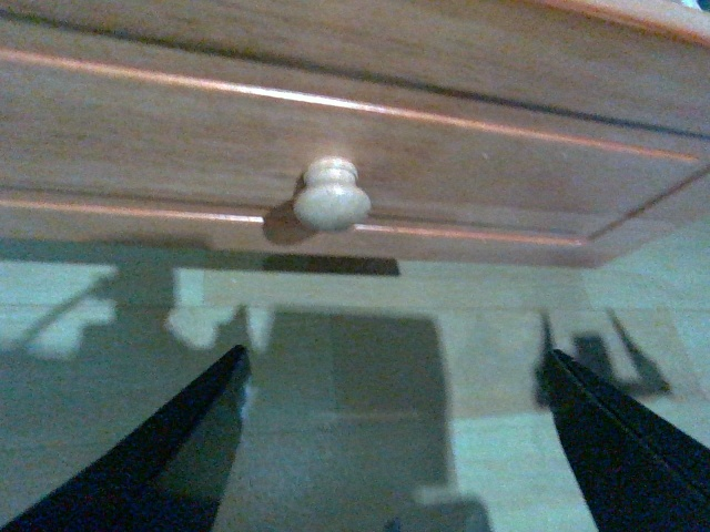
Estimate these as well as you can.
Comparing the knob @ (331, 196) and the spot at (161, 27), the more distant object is the knob @ (331, 196).
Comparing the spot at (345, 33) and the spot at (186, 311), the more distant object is the spot at (186, 311).
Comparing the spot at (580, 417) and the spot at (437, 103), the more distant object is the spot at (437, 103).
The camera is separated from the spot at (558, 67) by 0.11 meters.
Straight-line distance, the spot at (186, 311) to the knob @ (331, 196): 0.35 meters.
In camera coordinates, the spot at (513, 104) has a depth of 0.12 meters.
